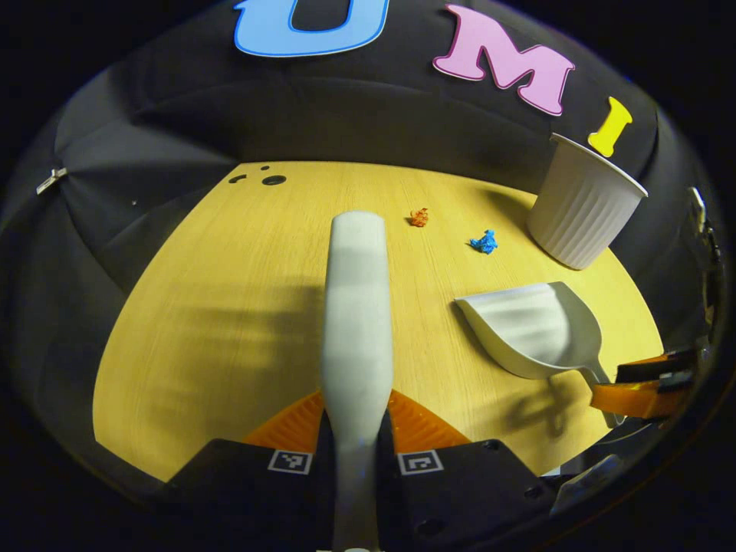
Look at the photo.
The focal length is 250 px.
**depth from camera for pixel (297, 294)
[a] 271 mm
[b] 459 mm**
a

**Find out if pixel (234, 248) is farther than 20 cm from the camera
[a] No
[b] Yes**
b

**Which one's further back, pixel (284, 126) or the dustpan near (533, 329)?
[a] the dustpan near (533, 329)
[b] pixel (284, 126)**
b

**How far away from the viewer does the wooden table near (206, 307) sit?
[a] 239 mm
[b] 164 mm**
a

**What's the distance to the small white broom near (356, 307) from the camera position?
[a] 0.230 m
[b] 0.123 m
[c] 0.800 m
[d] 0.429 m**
b

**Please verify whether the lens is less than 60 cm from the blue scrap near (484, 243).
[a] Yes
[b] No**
a

